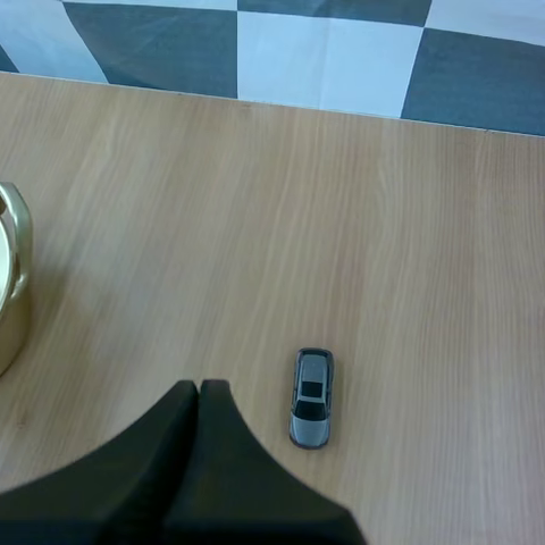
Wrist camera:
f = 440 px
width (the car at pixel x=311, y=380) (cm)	2.5
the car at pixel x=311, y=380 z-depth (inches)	11.7
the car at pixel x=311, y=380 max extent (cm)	6.5
